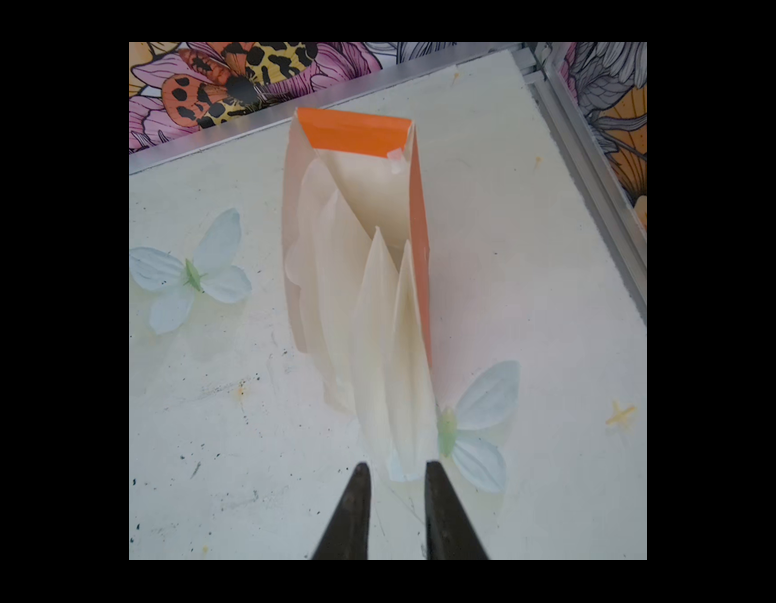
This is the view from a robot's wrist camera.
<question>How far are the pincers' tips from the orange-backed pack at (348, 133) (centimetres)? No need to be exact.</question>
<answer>13</answer>
